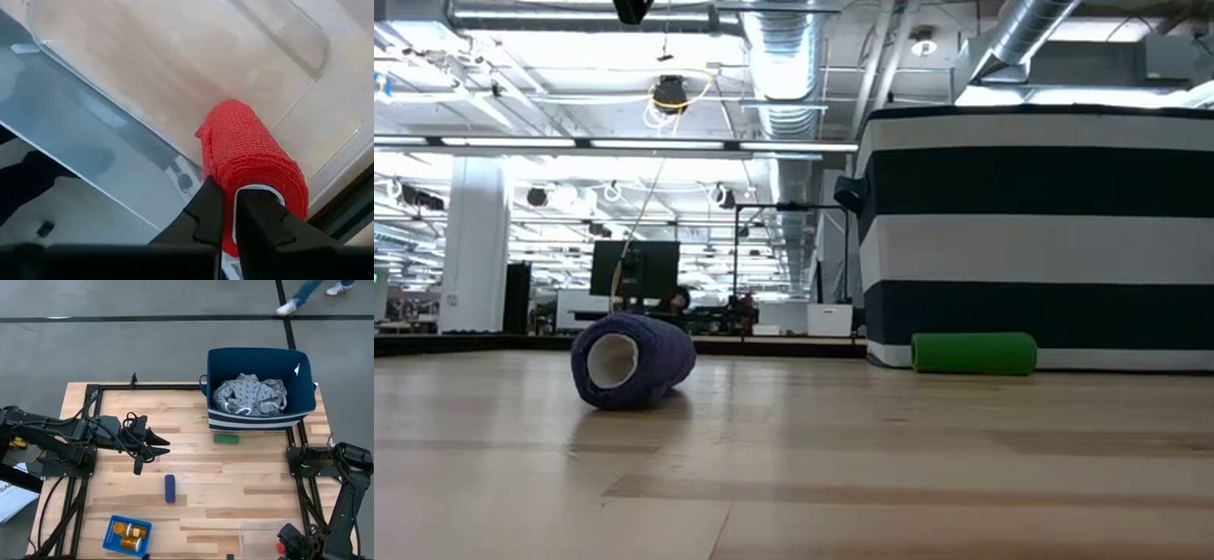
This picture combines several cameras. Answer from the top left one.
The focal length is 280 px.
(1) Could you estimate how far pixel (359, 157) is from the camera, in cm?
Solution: It's about 19.1 centimetres away.
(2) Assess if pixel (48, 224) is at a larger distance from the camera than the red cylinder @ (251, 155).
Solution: yes
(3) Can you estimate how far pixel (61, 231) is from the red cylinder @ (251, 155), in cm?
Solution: It's about 129.6 centimetres.
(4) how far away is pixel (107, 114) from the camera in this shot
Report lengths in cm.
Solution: The camera is 19.1 centimetres from pixel (107, 114).
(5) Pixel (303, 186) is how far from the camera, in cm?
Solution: 9.2 centimetres from the camera.
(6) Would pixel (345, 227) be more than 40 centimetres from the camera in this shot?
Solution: no
